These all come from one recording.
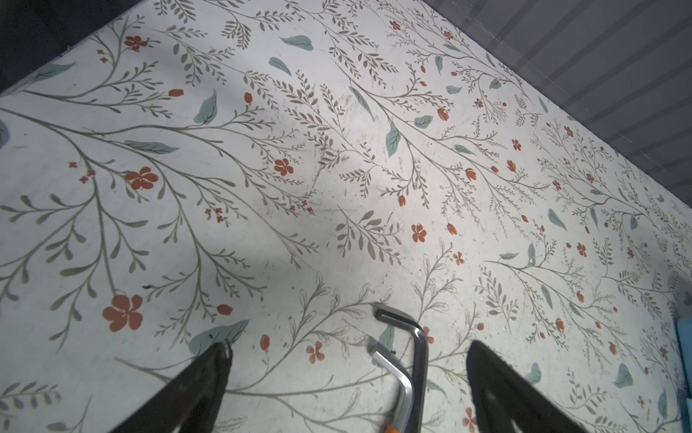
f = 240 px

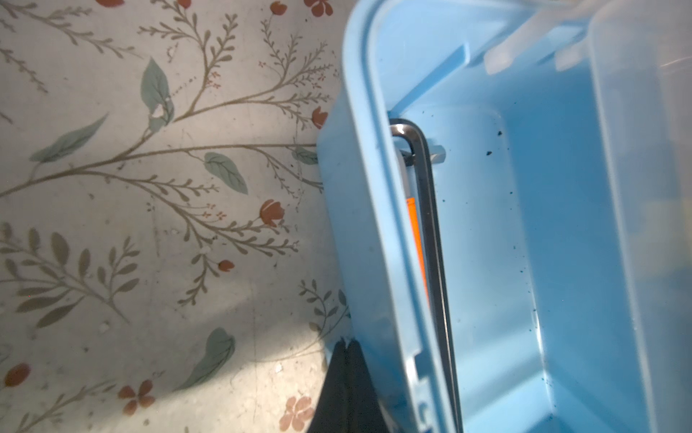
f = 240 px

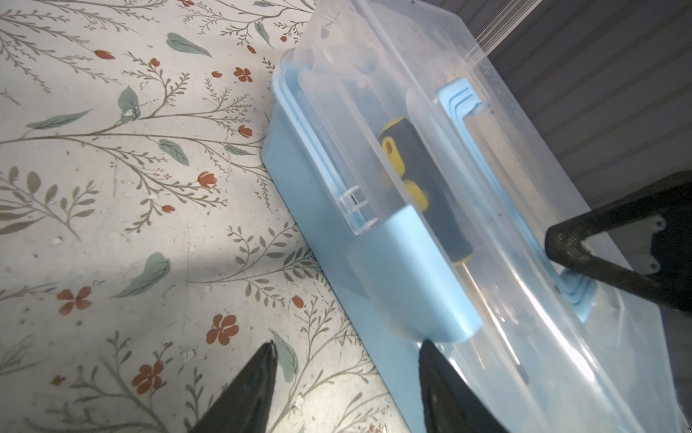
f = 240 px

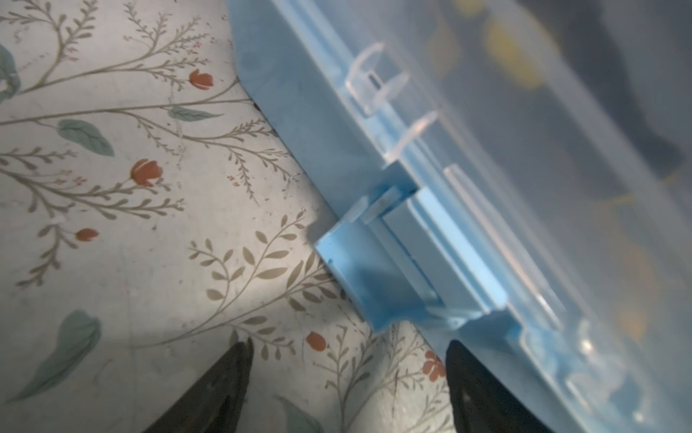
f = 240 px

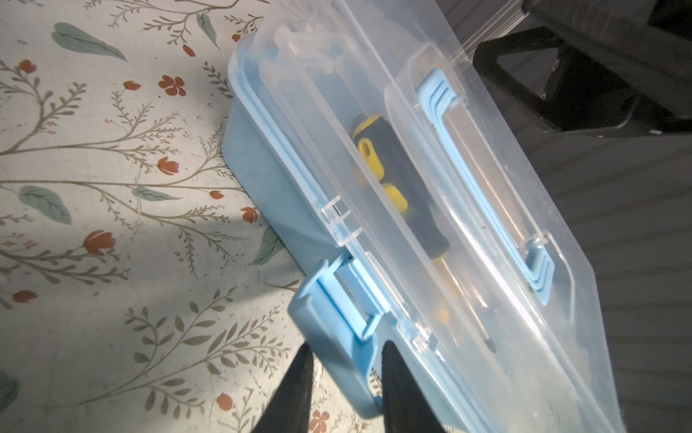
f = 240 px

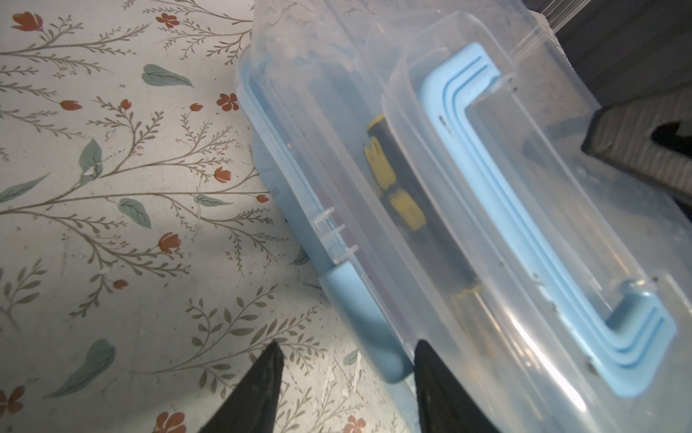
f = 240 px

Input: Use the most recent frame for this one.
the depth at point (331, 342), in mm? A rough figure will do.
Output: 167
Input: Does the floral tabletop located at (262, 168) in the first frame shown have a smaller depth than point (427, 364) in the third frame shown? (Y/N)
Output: N
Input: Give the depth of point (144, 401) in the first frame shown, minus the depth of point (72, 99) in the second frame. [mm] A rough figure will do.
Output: 28
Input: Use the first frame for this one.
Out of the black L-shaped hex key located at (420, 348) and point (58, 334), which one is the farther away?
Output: black L-shaped hex key located at (420, 348)
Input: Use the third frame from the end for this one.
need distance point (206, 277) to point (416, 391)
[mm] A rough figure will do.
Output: 108
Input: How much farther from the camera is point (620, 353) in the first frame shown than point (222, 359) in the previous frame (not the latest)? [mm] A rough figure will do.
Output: 121
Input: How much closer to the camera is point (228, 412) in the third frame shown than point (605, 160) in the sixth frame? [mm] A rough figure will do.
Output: 20
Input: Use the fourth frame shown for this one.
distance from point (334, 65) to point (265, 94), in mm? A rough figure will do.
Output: 60
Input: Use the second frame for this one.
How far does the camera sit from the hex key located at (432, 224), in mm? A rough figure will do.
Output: 127
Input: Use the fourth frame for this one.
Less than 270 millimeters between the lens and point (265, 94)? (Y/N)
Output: Y
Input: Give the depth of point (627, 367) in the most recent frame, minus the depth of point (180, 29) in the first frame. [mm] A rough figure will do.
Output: -118
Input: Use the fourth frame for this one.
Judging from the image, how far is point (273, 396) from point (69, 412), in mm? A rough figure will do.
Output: 65
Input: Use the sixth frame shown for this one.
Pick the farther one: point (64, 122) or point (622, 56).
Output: point (622, 56)
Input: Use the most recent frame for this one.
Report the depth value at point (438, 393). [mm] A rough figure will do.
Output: 70
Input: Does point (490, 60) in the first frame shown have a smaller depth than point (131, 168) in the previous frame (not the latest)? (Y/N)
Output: N
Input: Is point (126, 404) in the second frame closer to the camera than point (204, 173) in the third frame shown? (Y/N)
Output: Y
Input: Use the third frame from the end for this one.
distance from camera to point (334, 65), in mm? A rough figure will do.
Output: 67
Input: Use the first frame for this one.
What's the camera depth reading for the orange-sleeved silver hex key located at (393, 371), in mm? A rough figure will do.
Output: 165
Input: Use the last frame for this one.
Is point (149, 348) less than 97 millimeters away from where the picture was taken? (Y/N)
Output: N
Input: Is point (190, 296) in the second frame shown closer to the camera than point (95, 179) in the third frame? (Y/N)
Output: Y
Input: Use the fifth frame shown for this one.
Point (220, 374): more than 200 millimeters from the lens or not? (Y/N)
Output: N
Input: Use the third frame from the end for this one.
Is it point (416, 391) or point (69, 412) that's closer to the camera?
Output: point (69, 412)
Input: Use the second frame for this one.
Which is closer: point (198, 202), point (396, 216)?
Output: point (396, 216)
